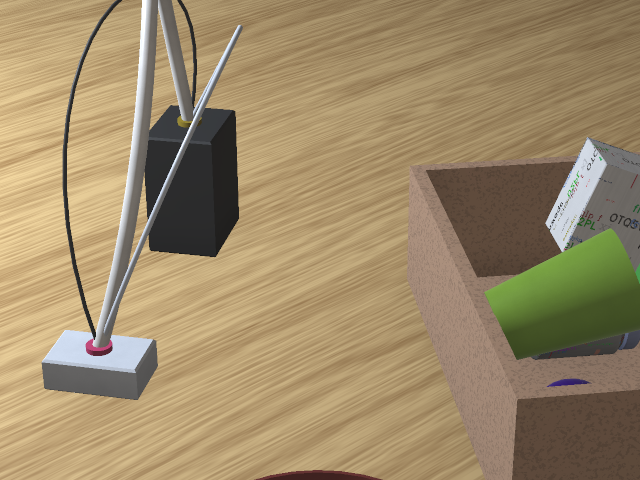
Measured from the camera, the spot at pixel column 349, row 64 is 196 cm away.
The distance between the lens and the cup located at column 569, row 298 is 111 cm.
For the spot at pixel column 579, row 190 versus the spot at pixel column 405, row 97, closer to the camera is the spot at pixel column 579, row 190.
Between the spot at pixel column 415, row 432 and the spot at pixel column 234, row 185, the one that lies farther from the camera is the spot at pixel column 234, row 185.
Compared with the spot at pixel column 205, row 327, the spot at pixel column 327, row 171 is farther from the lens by 31 cm.
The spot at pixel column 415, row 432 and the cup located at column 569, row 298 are 18 cm apart.
